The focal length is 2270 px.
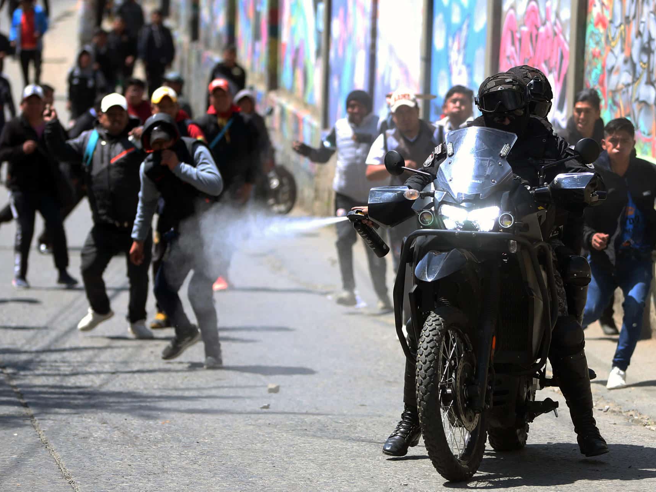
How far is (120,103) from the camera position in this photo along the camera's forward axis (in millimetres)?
18121

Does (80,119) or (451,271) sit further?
(80,119)

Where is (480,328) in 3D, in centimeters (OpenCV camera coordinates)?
(67, 36, 1002)

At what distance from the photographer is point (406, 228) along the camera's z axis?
1936 cm

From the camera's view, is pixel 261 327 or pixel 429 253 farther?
pixel 261 327

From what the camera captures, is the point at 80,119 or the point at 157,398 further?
the point at 80,119

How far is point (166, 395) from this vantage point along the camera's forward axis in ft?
47.7

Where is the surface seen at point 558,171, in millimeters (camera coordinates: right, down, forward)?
(1066, -343, 10470)

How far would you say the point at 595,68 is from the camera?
20.0 m

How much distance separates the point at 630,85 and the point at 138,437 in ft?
25.2

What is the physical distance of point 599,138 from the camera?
17096 mm

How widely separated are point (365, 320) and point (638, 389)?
18.5 ft

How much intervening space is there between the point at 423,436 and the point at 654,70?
8.86 metres

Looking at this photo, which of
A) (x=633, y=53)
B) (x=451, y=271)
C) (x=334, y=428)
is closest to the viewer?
(x=451, y=271)

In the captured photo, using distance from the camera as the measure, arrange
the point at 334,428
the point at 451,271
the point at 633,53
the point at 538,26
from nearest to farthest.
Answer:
1. the point at 451,271
2. the point at 334,428
3. the point at 633,53
4. the point at 538,26

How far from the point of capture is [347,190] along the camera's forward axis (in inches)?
823

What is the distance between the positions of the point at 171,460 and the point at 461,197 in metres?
2.27

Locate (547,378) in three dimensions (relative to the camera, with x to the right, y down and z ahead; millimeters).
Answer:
(1043, 630, 10767)

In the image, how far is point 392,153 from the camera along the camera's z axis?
10.8 metres

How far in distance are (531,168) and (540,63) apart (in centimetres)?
1137

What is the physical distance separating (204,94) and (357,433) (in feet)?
134

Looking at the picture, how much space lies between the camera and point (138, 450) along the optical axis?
1165 cm

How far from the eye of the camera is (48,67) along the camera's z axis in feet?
201
